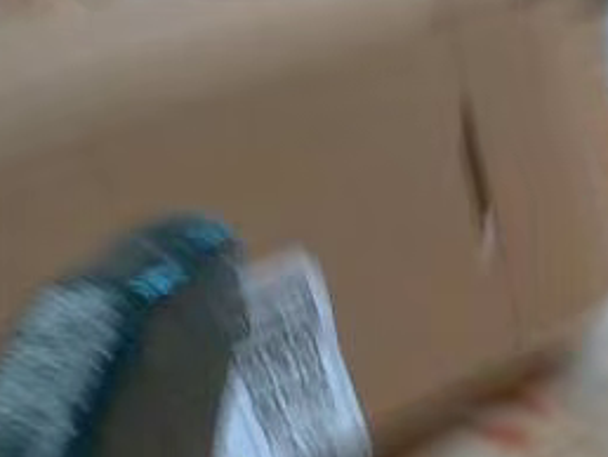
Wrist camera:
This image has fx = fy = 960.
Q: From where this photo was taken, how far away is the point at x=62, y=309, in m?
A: 0.071 m
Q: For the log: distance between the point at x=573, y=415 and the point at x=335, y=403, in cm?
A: 6.5 cm
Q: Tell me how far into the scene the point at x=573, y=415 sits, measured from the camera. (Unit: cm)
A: 25.2 cm
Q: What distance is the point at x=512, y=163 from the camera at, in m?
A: 0.266 m
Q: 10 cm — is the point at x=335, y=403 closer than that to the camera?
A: no
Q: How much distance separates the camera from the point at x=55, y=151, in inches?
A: 8.3 in
